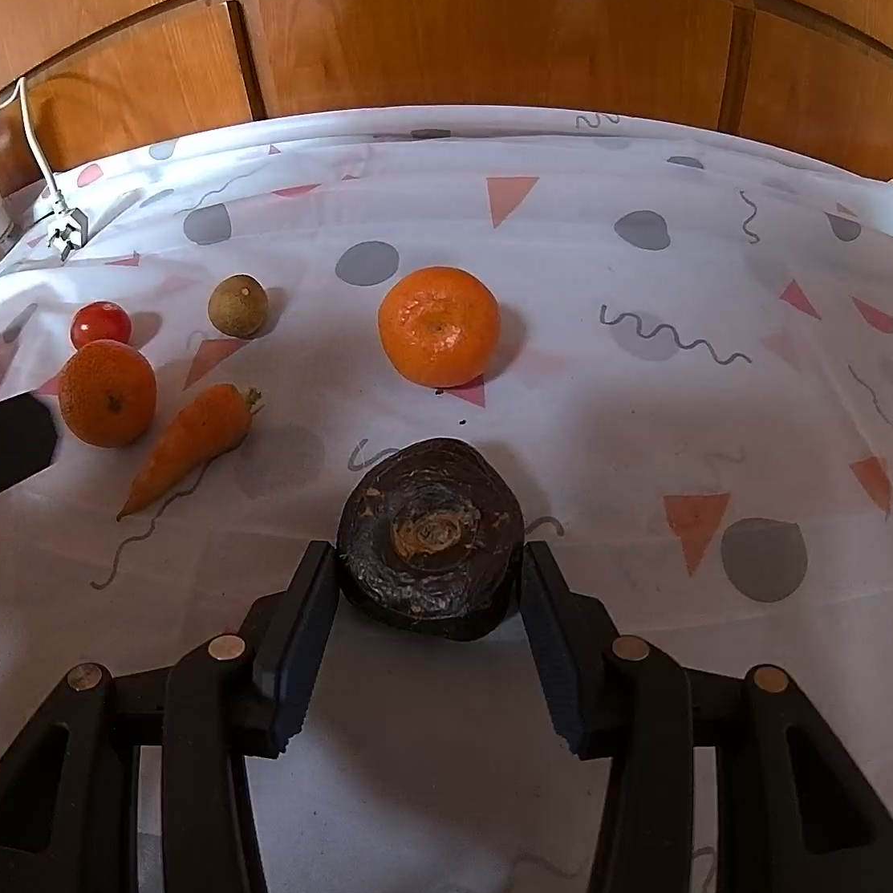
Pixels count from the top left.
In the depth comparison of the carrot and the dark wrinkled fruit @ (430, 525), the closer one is the dark wrinkled fruit.
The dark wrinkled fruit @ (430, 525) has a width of 1.7 inches.
